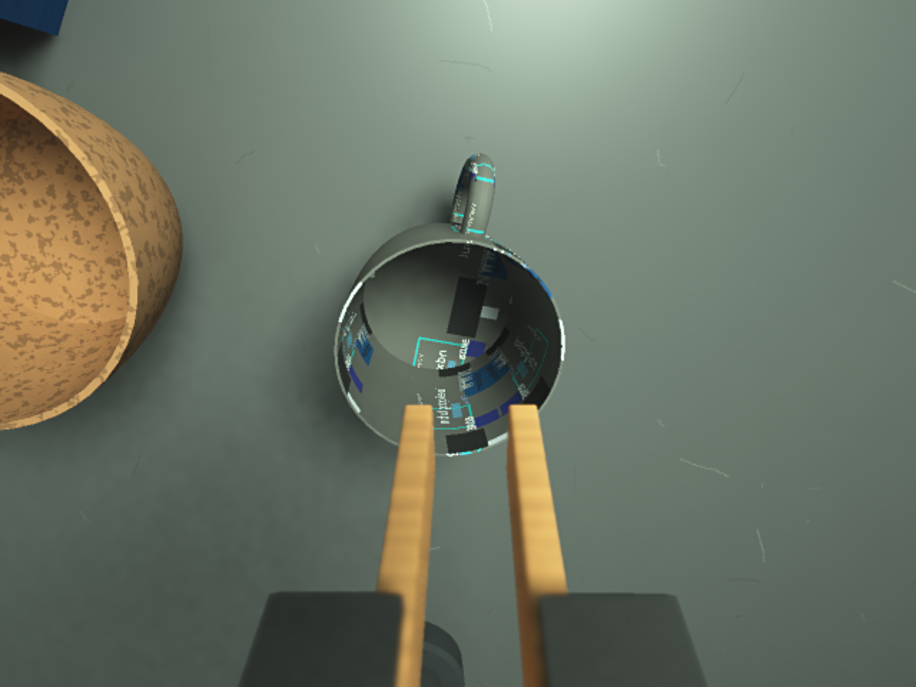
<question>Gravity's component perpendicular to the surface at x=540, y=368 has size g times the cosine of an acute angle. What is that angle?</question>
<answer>89°.</answer>
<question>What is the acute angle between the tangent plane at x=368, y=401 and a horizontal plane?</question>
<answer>89°.</answer>
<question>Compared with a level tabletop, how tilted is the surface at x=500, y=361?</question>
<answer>84°.</answer>
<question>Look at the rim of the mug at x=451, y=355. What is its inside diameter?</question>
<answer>9cm.</answer>
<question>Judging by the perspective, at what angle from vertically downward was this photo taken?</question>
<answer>20°.</answer>
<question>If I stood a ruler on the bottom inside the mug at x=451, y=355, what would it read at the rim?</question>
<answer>8cm.</answer>
